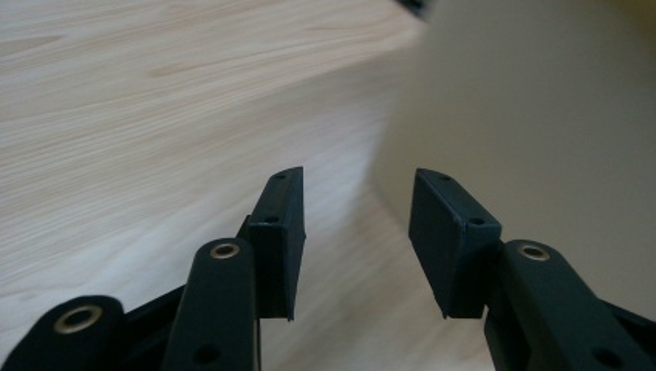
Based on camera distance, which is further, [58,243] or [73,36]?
[73,36]

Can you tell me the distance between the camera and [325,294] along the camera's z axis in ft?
0.51

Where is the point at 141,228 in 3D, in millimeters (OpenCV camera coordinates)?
(-87, 20, 156)

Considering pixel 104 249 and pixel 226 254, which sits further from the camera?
pixel 104 249

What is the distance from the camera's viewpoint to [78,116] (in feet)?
0.59

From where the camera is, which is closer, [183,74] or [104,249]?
[104,249]

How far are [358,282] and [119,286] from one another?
0.10 meters

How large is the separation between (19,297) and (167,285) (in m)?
0.06

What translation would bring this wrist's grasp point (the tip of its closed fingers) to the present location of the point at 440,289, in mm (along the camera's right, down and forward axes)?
(19, 19, -29)

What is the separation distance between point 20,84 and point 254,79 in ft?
0.42

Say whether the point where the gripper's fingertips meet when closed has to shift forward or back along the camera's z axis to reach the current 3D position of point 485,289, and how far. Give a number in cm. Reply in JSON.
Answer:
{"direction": "back", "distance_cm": 3.6}

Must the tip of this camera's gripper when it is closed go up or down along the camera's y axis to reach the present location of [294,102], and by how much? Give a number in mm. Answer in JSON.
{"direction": "up", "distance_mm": 60}

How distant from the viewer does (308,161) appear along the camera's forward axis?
0.19 m

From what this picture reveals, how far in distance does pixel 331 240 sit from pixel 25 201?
143mm

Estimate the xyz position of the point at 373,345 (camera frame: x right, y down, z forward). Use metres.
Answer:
(0.020, 0.070, 0.146)

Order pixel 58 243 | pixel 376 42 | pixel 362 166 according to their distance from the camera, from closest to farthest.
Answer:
pixel 58 243 < pixel 362 166 < pixel 376 42

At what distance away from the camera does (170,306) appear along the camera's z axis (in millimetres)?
68

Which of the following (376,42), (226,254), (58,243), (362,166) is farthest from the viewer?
(376,42)

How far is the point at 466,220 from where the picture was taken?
75 millimetres

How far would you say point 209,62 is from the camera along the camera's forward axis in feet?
0.72

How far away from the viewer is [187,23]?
23.4cm

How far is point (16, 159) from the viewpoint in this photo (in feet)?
0.53

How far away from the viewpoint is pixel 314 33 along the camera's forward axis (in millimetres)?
253

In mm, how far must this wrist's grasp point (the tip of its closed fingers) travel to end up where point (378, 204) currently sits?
73

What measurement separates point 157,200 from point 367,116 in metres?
0.13

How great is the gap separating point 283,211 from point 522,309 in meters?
0.05

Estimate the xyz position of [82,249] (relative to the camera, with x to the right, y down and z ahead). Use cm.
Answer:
(-10.8, 2.8, 14.7)
